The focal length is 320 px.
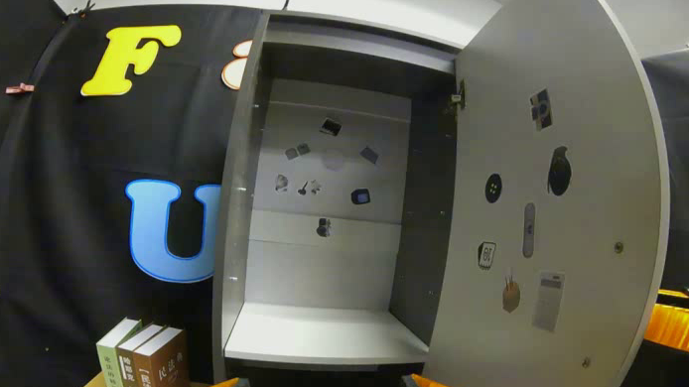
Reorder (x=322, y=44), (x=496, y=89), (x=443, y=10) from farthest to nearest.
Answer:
(x=443, y=10)
(x=322, y=44)
(x=496, y=89)

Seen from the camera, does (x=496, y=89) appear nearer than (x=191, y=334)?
Yes

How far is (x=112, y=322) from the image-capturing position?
68.6cm

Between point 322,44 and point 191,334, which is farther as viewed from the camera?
point 191,334

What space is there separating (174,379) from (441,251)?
62.4 cm

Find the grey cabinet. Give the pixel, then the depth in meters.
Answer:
(328, 336), 0.532 meters

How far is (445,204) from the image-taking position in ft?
1.857

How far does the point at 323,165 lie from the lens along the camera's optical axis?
0.790 metres

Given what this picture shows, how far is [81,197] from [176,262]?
0.366m

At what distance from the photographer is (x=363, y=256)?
2.558 feet

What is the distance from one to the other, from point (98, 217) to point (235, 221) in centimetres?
55.8

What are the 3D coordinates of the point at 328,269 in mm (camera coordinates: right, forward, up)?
(-40, 757, -211)

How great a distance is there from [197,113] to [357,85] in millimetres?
460

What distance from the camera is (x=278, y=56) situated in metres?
0.596

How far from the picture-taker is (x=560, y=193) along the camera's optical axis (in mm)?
284

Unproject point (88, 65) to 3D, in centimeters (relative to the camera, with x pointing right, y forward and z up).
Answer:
(-78.6, 70.6, 51.2)

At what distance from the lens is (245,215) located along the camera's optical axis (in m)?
0.613

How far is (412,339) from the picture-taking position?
22.08 inches
